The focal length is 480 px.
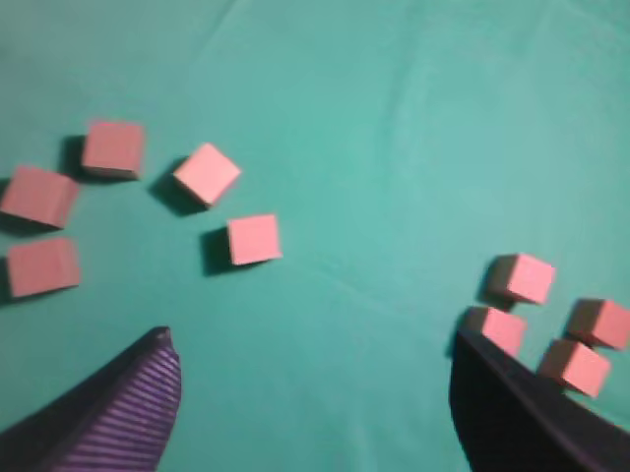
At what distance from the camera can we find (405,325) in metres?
0.359

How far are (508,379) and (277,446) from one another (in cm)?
28.0

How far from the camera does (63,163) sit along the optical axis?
12.80 inches

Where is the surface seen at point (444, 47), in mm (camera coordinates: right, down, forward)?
(103, -138, 393)

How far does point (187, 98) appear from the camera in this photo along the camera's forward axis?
34.7 cm

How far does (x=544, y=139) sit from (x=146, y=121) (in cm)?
31.2

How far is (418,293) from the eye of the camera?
0.364 metres

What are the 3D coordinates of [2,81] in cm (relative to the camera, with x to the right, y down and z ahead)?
(-21.1, -9.2, 32.5)

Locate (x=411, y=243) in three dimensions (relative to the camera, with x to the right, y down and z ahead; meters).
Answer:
(0.072, 0.019, 0.367)

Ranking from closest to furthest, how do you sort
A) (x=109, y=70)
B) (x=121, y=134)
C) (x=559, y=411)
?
(x=559, y=411) → (x=121, y=134) → (x=109, y=70)

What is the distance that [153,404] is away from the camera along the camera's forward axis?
98 mm

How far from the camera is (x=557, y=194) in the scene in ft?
1.297

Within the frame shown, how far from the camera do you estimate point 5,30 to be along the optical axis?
1.085ft

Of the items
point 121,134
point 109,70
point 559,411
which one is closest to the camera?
point 559,411

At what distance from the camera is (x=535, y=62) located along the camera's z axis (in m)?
0.408

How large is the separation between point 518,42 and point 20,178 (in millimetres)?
384

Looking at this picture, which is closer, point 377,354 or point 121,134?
point 121,134

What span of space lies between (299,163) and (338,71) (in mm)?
80

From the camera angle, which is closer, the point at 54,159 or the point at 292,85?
the point at 54,159

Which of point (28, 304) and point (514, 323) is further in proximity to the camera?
point (514, 323)

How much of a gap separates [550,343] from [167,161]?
12.57 inches

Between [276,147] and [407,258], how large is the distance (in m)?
0.129

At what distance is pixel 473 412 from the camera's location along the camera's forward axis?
10.0 cm
